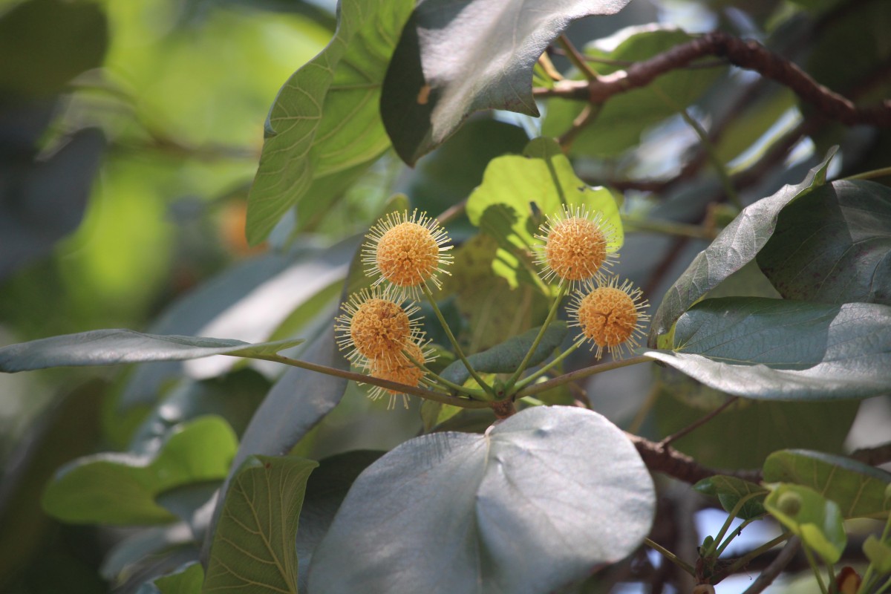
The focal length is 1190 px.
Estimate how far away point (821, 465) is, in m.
0.284
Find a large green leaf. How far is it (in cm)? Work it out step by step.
Location: (729, 252)
Endpoints: (647, 341), (834, 151)
Apparent size = sqrt((834 - 647)**2 + (341 - 151)**2) = 267 px
True size ~ 7.0 cm
Distance from the camera = focal length * true size / apparent size = 1190 * 7.0 / 267 = 31.2 cm
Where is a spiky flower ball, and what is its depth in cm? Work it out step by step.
Location: (407, 251)
Endpoints: (361, 254), (451, 249)
Apparent size = sqrt((451 - 361)**2 + (254 - 249)**2) = 90 px
True size ~ 2.5 cm
Distance from the camera = focal length * true size / apparent size = 1190 * 2.5 / 90 = 33.1 cm
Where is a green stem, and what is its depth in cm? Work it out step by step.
Location: (375, 381)
Endpoints: (254, 354), (487, 406)
Apparent size = sqrt((487 - 254)**2 + (406 - 354)**2) = 239 px
True size ~ 6.4 cm
Distance from the camera = focal length * true size / apparent size = 1190 * 6.4 / 239 = 31.9 cm
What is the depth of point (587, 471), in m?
0.282
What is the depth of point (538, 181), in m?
0.368
